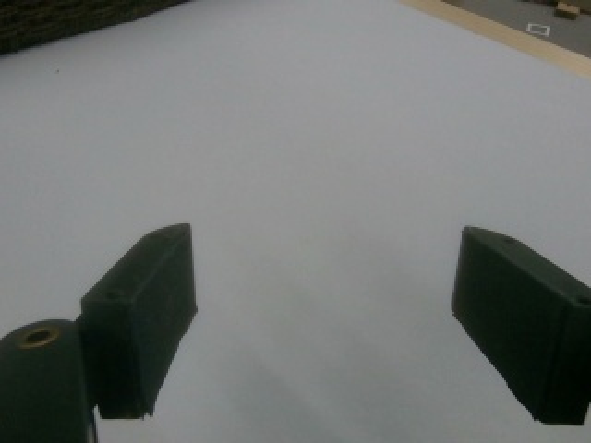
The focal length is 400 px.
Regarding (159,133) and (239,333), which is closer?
(239,333)

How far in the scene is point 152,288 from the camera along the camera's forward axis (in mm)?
76

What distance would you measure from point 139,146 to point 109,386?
21.2 centimetres

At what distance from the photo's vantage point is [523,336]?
0.08 meters

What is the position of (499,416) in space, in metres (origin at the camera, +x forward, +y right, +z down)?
(0.167, 0.085, 0.081)

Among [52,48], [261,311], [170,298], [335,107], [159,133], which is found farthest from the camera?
[52,48]

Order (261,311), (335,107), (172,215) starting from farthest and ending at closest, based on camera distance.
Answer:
1. (335,107)
2. (172,215)
3. (261,311)

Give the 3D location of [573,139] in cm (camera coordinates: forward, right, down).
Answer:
(29.2, 20.0, -5.9)

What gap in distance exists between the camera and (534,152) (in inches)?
11.02

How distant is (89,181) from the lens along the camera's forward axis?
233 mm

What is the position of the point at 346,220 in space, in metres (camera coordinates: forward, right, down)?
(0.229, 0.029, -0.001)

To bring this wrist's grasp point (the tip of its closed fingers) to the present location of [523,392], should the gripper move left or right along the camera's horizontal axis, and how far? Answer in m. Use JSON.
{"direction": "right", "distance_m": 0.039}

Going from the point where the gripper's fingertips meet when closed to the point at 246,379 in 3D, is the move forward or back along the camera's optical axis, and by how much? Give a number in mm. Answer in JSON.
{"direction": "forward", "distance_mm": 57}

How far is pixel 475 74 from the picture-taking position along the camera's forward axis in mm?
342

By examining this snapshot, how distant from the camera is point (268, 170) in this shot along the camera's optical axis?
0.819ft

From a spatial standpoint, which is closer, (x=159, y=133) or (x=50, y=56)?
(x=159, y=133)

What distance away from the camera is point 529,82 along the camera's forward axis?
338mm

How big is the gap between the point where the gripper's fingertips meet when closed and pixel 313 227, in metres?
0.11

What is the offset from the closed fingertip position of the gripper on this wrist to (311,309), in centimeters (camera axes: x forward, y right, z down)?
(7.9, 0.1, 3.5)

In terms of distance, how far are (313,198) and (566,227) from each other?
0.490 ft

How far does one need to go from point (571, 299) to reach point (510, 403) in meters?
0.13

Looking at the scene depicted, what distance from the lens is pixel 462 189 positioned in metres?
0.25

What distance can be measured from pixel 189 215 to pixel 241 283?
0.05 meters

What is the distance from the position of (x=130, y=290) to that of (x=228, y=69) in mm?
285

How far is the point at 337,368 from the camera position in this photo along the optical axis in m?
0.17

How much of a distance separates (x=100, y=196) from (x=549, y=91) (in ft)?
1.15
